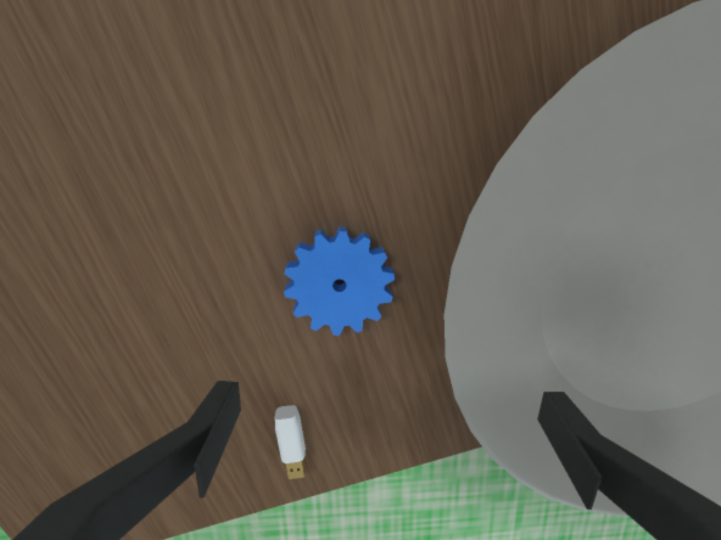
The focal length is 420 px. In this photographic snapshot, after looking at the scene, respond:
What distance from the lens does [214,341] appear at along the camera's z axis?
195 millimetres

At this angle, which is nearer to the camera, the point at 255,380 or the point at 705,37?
the point at 705,37

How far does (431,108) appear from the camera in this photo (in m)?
0.168

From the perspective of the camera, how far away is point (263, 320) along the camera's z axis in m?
0.193

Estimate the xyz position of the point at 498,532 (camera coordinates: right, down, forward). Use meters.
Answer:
(0.082, 0.156, 0.246)

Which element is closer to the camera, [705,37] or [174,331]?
[705,37]

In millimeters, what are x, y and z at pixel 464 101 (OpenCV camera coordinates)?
(42, -68, 168)

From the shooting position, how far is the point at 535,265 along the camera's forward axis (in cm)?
18.5

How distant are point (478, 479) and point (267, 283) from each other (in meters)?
0.161

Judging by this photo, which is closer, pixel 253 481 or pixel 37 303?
pixel 37 303

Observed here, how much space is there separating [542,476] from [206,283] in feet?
0.614

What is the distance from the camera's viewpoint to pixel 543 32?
0.162 metres

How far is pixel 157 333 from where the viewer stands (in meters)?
0.192

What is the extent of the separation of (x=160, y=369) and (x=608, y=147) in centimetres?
22.0

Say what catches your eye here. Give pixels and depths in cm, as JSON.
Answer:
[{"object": "gear", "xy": [333, 266], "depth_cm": 17.7}, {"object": "plug", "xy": [290, 440], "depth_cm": 20.2}, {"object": "plate", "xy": [621, 263], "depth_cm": 19.0}]

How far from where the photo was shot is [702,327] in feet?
0.669

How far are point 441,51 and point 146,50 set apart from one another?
0.111 m

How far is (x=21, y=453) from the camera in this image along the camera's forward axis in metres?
0.208
